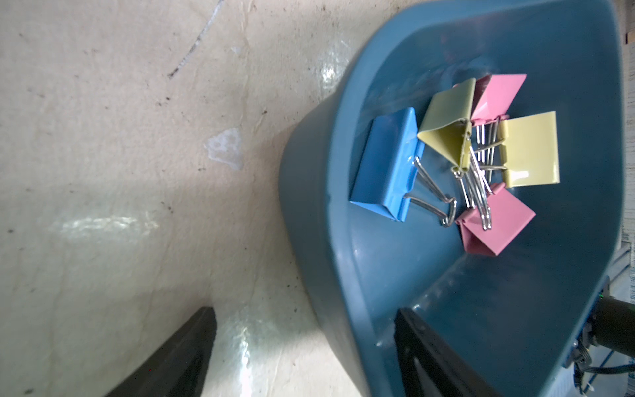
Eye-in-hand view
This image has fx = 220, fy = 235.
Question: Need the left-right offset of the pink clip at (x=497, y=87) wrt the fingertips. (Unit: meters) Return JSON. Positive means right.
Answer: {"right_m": 0.125}

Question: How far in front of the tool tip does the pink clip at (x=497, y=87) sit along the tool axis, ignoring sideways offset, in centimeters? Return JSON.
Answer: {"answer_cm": 10.2}

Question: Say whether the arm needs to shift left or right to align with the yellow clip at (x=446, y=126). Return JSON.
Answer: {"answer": "right"}

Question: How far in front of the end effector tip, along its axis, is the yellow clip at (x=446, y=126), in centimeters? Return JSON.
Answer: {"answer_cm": 6.4}

